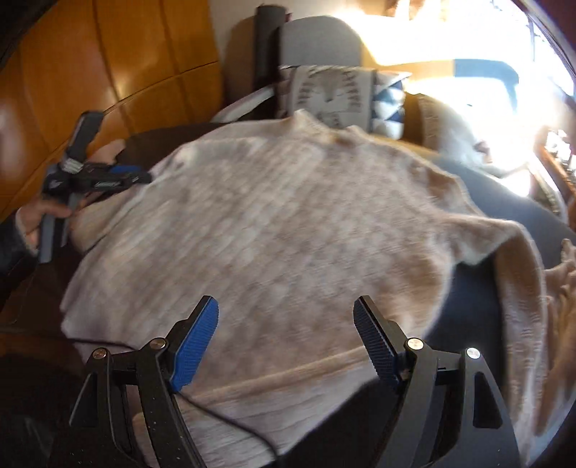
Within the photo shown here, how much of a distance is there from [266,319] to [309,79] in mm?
855

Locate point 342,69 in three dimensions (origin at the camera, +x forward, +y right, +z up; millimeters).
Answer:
(620, 216, 637)

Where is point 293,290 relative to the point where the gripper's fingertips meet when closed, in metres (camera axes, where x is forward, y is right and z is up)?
(0.055, 0.007, -0.006)

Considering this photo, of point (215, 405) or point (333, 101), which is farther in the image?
point (333, 101)

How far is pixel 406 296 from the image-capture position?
167 mm

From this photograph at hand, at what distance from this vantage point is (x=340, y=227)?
224 mm

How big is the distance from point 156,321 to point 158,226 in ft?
0.43

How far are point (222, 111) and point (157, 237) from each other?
620 mm

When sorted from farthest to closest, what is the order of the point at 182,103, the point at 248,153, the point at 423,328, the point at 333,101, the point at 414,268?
the point at 182,103 → the point at 333,101 → the point at 248,153 → the point at 414,268 → the point at 423,328

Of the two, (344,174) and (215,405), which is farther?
(344,174)

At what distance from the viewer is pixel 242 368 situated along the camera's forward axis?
14.5cm

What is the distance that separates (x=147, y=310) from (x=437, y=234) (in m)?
0.31

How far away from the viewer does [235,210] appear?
25.5 cm

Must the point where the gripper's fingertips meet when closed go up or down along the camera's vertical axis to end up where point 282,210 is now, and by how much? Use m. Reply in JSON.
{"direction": "up", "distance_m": 0.070}

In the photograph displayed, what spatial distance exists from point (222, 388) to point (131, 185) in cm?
28.9

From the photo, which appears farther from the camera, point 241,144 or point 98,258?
point 241,144

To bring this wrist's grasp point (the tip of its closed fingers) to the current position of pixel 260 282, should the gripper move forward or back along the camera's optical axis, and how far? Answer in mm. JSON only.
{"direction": "forward", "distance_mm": 64}

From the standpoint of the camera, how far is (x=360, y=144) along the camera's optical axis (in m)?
0.32

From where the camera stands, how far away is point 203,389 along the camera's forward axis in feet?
0.43

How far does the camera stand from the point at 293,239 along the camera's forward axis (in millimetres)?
219

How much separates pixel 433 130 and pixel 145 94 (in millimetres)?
1223

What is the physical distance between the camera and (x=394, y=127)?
2.104 feet

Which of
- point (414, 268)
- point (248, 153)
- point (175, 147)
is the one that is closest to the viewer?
point (414, 268)

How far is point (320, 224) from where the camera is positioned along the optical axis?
0.23 m

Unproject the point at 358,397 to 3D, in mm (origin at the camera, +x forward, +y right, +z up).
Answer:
(128, 55, -117)

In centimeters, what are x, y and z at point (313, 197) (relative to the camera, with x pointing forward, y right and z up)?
(25.7, 3.4, 5.1)

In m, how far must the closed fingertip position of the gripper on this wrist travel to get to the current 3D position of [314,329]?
0.05
